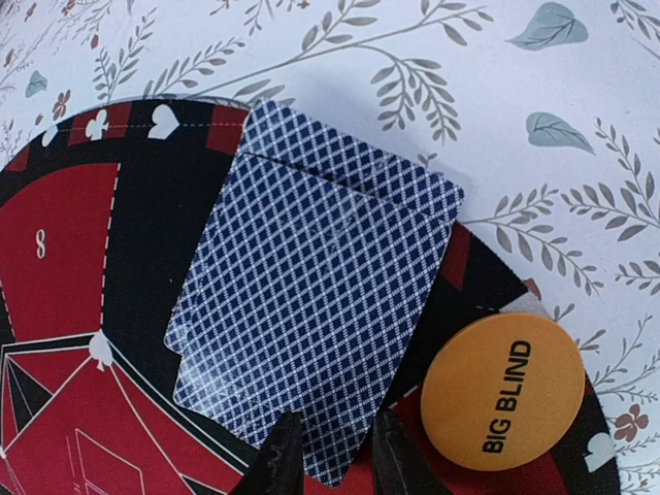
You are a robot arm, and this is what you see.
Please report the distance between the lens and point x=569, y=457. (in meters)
0.08 m
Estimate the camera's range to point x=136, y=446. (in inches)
5 in
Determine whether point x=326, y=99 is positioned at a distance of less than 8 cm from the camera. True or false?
False
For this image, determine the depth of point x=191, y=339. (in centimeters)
10 cm
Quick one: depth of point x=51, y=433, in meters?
0.13 m
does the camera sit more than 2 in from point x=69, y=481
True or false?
True
